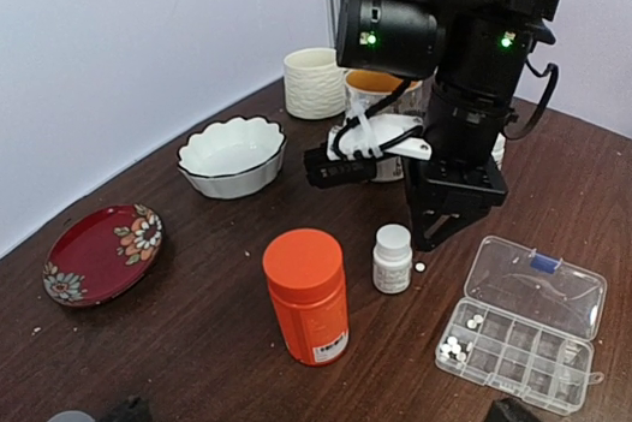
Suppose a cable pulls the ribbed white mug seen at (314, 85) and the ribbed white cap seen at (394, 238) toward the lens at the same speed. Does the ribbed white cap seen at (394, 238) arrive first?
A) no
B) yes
B
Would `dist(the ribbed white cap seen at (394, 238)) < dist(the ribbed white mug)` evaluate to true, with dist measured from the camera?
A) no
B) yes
B
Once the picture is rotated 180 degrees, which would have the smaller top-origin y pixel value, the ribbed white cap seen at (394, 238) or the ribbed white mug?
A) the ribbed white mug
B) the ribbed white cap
B
